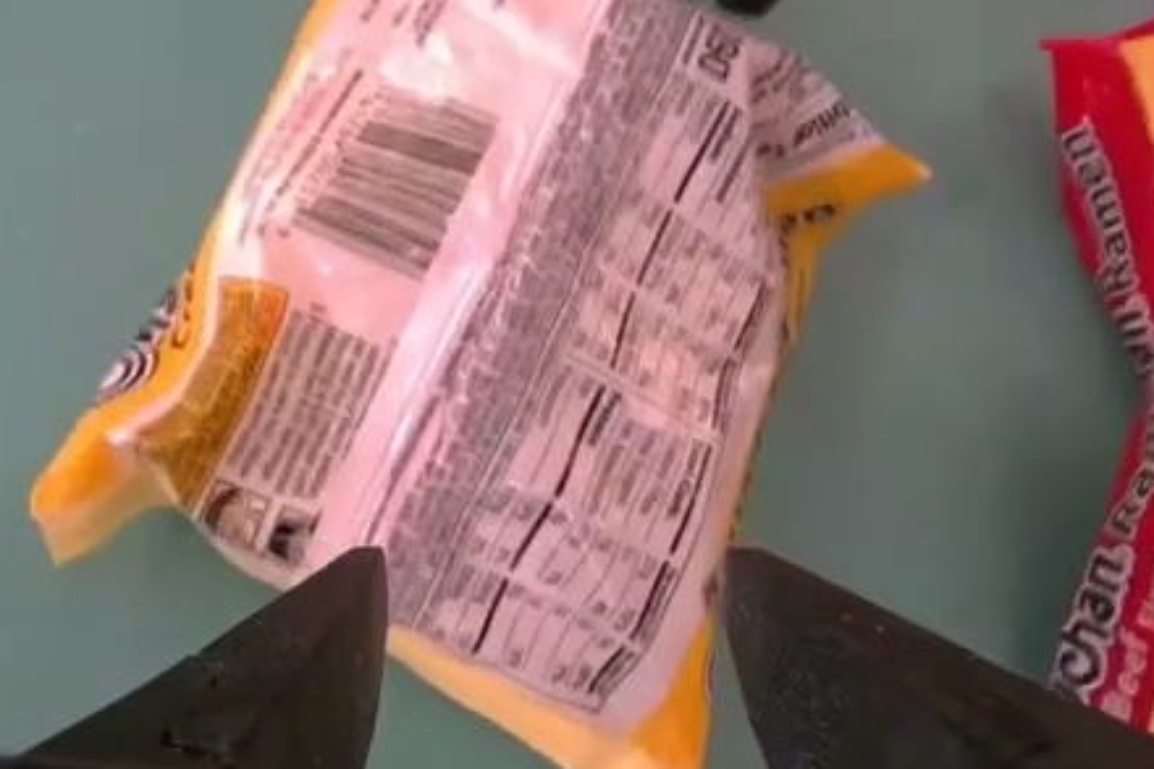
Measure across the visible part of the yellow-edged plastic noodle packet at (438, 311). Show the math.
Physical span: about 9.3 cm
Edge pixels: (216, 212), (750, 451)
Span in the image = sqrt((750 - 216)^2 + (451 - 212)^2) = 585 px
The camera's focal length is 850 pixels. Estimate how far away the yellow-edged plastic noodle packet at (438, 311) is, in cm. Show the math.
Depth = focal length * physical span / span in the image = 850 * 9.3 / 585 = 13.5 cm
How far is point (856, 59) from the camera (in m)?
0.19
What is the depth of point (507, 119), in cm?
13.1
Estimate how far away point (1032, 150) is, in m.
0.20
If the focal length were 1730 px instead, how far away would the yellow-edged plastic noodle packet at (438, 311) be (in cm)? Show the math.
Depth = focal length * physical span / span in the image = 1730 * 9.3 / 585 = 27.5 cm
